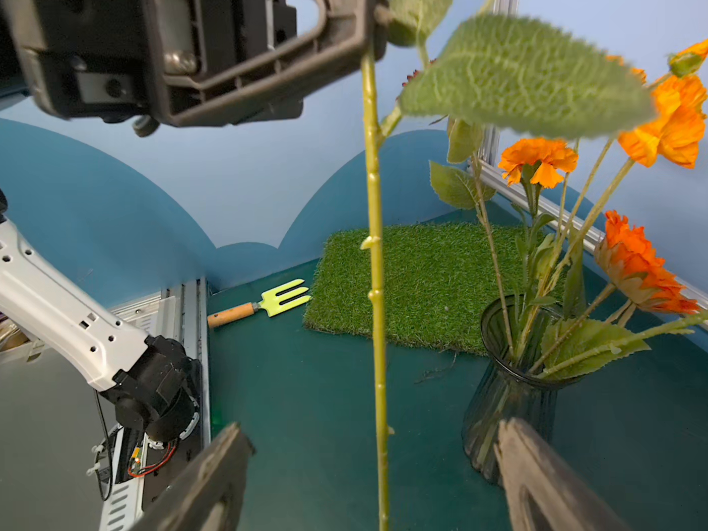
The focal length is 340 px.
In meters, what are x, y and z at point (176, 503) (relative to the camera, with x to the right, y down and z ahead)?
(-0.035, 0.044, 0.069)

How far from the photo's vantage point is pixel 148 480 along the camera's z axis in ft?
1.533

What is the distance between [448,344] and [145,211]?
0.613 meters

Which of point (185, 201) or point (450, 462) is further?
point (185, 201)

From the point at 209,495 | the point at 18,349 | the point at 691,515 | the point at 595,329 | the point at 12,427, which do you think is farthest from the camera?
the point at 18,349

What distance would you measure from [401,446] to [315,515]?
0.436 feet

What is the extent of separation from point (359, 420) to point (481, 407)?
0.633 feet

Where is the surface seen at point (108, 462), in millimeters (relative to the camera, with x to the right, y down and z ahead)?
(-345, 258, 495)

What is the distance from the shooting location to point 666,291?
248mm

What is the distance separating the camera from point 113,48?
0.376 feet

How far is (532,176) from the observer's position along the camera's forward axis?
0.344 m

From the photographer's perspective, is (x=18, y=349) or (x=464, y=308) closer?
(x=464, y=308)

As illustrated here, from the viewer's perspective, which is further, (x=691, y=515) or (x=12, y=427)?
(x=12, y=427)

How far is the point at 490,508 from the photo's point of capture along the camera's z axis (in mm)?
402

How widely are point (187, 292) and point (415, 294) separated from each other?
1.618 feet

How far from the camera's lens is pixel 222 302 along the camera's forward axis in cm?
73.9

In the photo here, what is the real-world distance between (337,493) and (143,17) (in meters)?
0.473

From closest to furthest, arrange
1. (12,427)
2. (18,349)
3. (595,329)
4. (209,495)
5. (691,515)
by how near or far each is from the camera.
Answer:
1. (209,495)
2. (595,329)
3. (691,515)
4. (12,427)
5. (18,349)

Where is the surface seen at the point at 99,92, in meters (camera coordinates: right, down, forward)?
(-0.088, -0.056, 0.120)

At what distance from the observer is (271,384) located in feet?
1.860

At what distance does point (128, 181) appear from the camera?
2.068 ft

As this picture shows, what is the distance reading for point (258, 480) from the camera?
458 mm

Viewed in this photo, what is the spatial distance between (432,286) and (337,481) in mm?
377
